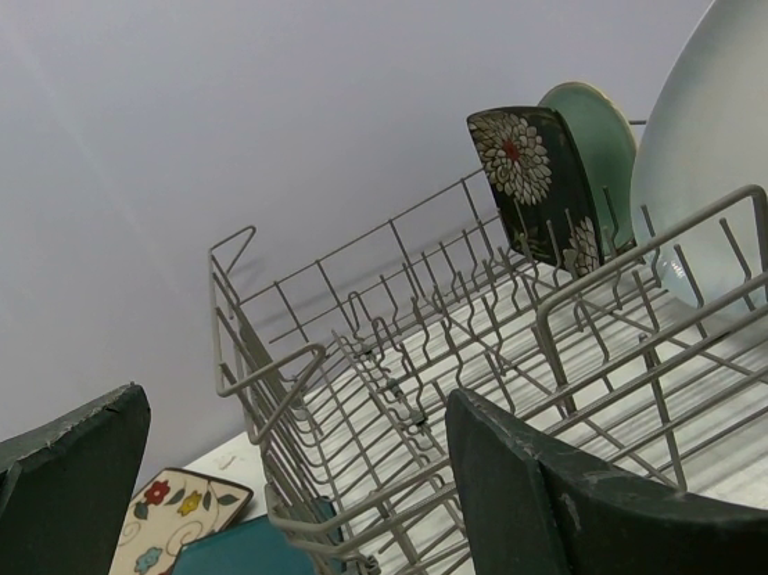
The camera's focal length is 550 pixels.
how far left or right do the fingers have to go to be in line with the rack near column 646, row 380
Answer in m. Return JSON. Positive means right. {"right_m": 0.193}
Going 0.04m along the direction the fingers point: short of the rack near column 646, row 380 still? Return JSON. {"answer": true}
